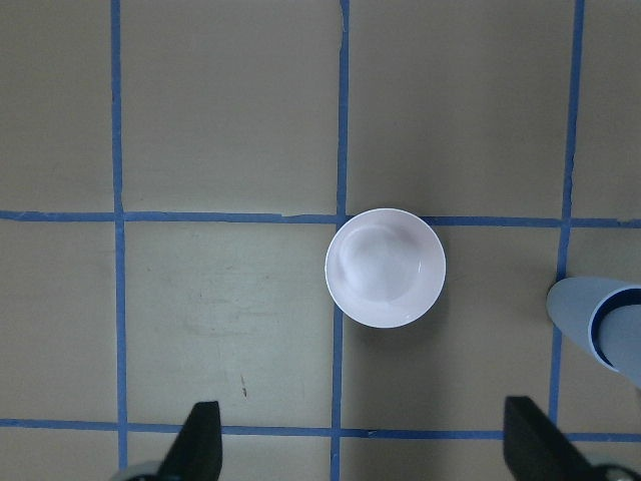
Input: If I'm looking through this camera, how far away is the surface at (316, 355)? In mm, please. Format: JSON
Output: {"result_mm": 513}
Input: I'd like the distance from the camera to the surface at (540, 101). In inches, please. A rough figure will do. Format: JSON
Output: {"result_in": 19}
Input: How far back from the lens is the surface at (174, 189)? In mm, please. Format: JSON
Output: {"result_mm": 500}
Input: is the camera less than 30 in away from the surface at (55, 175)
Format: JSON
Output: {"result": true}
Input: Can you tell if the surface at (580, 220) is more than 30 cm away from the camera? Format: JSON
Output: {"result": true}
